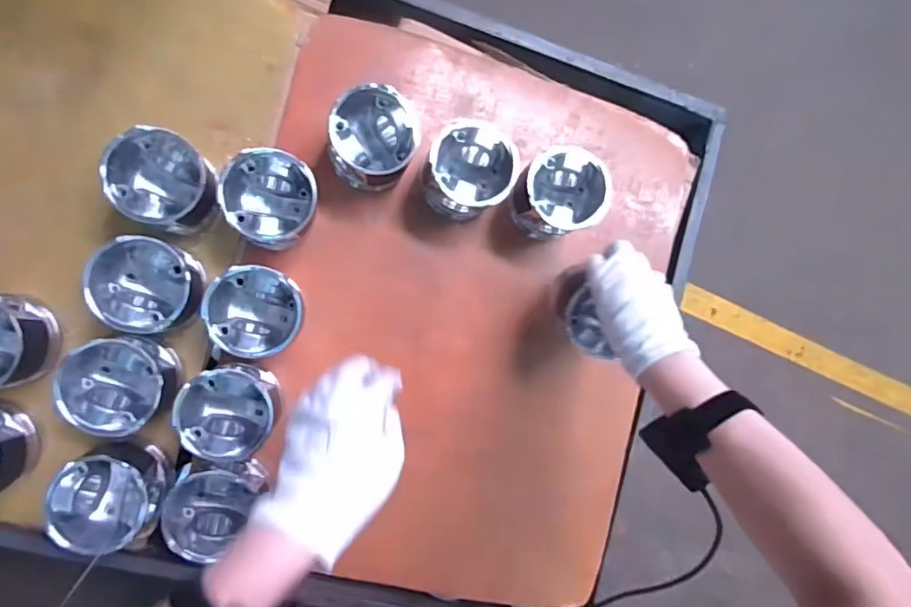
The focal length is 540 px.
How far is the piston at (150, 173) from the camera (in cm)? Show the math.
Edges: (99, 180), (216, 180)
Real span ≈ 12.2 cm
Apparent span = 216 - 99 = 117 px
Depth = focal length * real span / apparent span = 540 * 12.2 / 117 = 56.3 cm
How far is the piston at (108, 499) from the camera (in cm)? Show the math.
Edges: (45, 495), (165, 495)
Real span ≈ 12.5 cm
Apparent span = 165 - 45 = 120 px
Depth = focal length * real span / apparent span = 540 * 12.5 / 120 = 56.2 cm
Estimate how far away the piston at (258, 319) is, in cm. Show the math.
Edges: (199, 312), (304, 312)
Real span ≈ 11.3 cm
Apparent span = 304 - 199 = 105 px
Depth = focal length * real span / apparent span = 540 * 11.3 / 105 = 58.1 cm
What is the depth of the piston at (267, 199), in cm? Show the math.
Edges: (267, 147), (267, 249)
Real span ≈ 11.1 cm
Apparent span = 249 - 147 = 102 px
Depth = focal length * real span / apparent span = 540 * 11.1 / 102 = 58.8 cm
